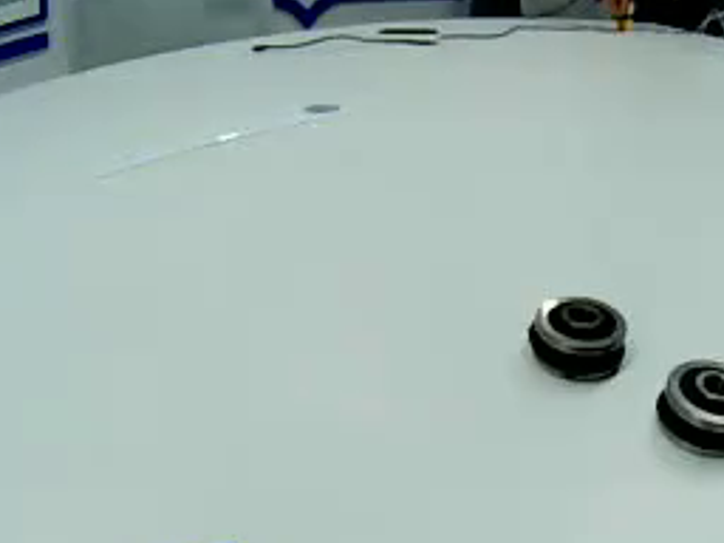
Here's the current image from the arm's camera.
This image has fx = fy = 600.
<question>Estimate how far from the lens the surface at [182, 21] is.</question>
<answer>41.5 in</answer>
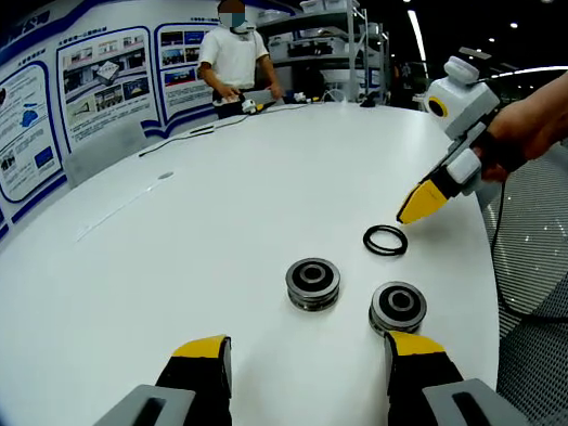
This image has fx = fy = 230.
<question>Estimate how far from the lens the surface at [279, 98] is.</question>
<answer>61.9 in</answer>
